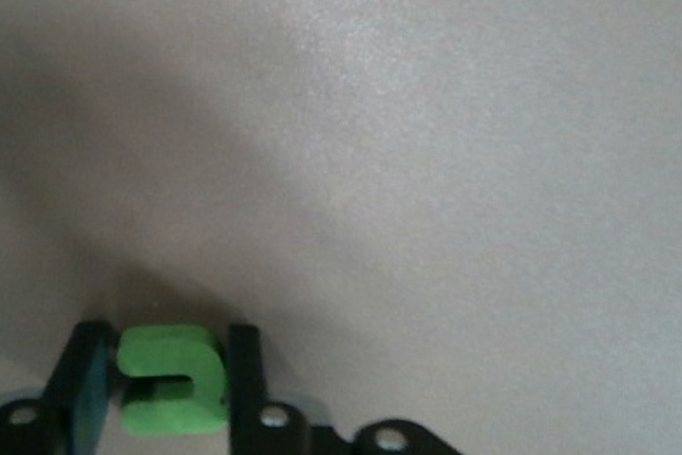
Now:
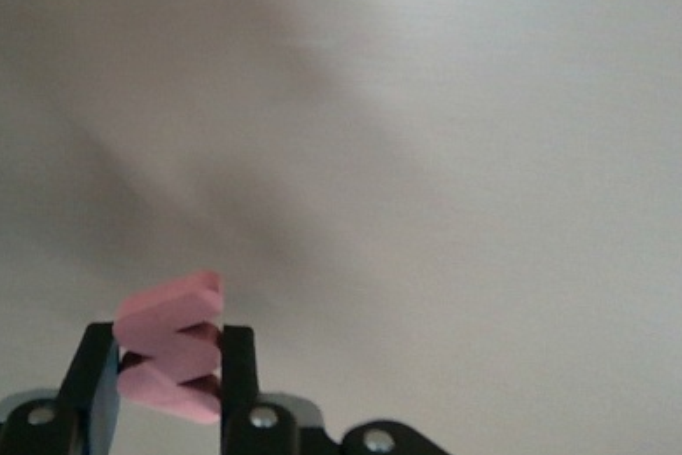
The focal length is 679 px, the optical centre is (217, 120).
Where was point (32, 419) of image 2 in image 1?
on the gripper
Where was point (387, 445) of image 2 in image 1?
on the gripper
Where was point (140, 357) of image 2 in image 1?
moved
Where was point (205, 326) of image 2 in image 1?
moved
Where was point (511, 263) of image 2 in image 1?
out of view
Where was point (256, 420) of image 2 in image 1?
on the gripper
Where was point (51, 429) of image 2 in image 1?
on the gripper
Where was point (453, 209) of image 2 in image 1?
out of view
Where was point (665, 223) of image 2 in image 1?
out of view
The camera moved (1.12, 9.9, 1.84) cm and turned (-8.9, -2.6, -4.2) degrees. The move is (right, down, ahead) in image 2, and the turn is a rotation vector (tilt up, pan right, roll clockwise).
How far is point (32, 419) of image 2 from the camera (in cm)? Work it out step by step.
Same point in image 1: it moves with the camera, so can't triangulate
Depth by eye ≈ 11.6 cm
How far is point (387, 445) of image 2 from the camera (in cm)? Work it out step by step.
Same point in image 1: it moves with the camera, so can't triangulate
Depth by eye ≈ 10.7 cm
